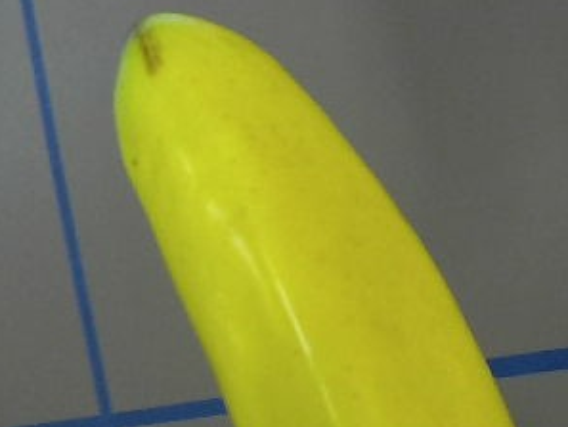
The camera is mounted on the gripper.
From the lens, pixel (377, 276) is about 0.144 m away.
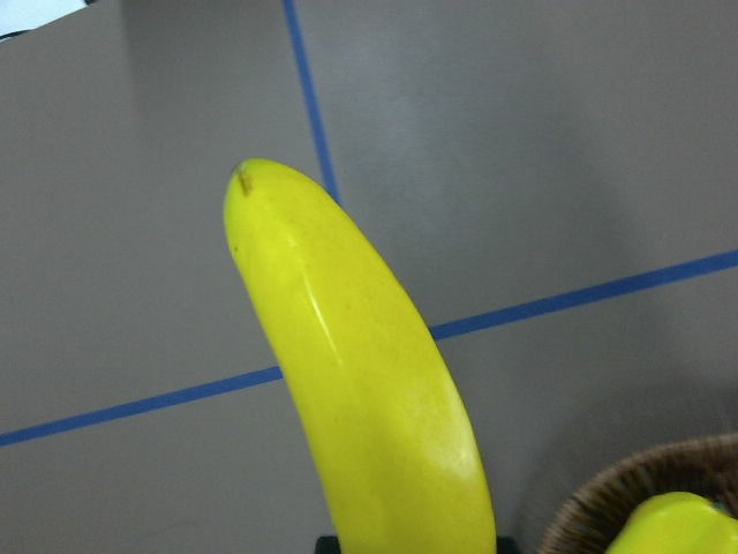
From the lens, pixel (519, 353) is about 0.365 m away.
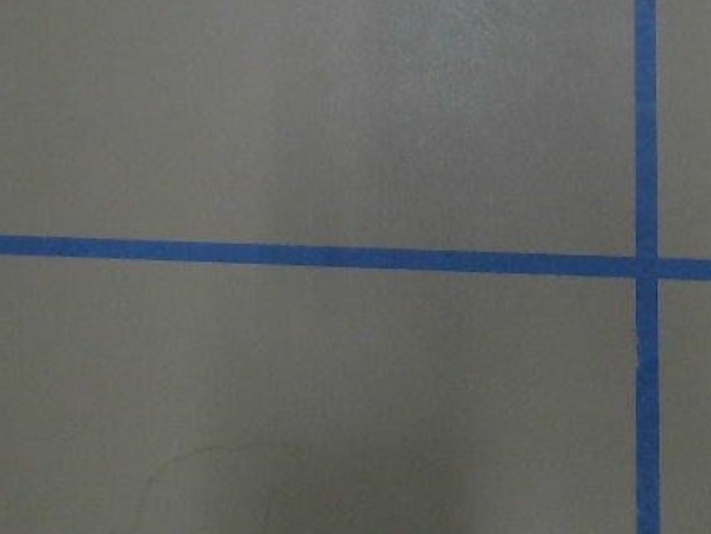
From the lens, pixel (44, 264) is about 0.391 m away.
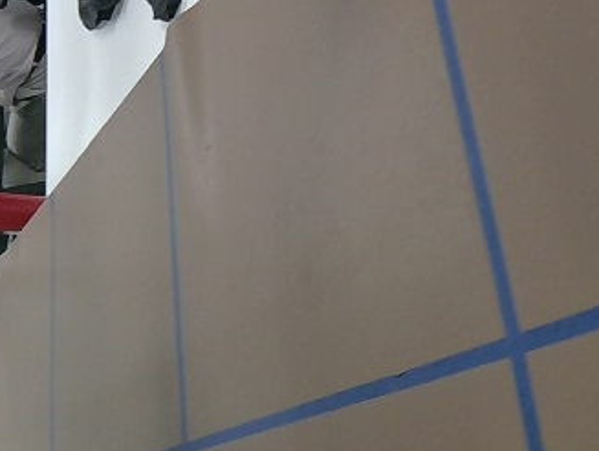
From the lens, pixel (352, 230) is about 0.561 m away.
